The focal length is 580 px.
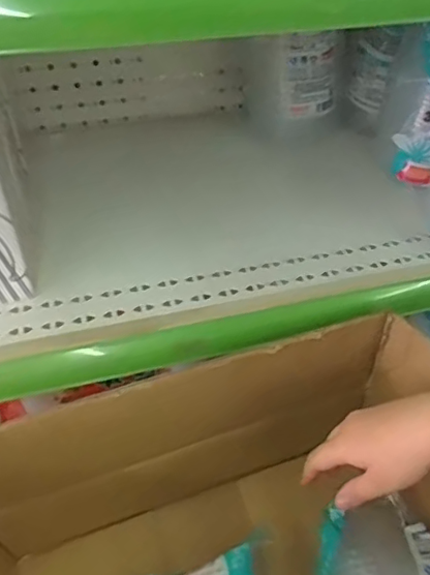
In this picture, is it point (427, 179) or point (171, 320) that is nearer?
point (171, 320)

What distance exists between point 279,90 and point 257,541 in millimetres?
482

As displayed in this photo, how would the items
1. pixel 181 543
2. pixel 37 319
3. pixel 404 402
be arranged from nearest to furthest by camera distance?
pixel 404 402 < pixel 37 319 < pixel 181 543

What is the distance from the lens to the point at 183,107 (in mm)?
730

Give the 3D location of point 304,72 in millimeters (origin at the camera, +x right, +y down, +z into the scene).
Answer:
(95, -228, 604)

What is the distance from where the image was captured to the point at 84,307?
1.686 ft

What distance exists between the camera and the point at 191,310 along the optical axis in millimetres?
513

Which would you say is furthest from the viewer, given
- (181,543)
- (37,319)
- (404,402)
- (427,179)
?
(181,543)

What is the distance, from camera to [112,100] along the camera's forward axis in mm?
720

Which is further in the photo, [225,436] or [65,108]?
[65,108]

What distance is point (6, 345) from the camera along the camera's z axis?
1.586ft

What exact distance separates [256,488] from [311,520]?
0.234 ft

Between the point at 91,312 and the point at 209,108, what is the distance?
13.46 inches

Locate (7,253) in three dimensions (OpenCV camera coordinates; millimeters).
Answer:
(-165, -28, 484)

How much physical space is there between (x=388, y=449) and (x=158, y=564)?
0.35 meters

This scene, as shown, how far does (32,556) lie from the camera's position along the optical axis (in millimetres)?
649

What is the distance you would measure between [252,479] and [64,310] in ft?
1.06

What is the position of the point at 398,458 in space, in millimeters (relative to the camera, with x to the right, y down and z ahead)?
(129, 120, 405)

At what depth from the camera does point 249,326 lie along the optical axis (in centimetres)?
50.5

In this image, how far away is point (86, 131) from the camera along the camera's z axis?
739 mm

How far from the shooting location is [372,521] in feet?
1.82

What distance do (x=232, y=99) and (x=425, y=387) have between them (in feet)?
1.37

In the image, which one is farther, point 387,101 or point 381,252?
point 387,101
